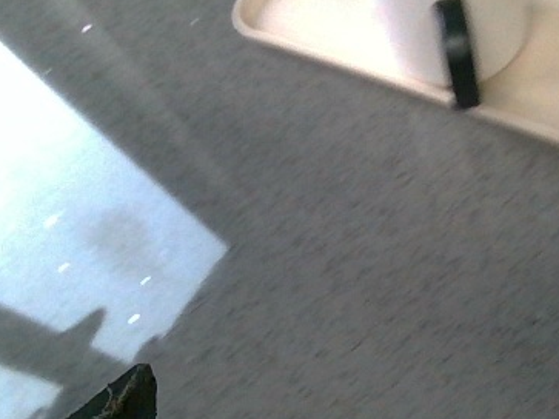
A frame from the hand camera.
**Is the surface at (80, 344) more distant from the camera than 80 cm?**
no

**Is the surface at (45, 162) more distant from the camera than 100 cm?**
no

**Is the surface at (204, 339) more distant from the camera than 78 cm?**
no

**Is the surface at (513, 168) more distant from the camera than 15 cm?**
yes

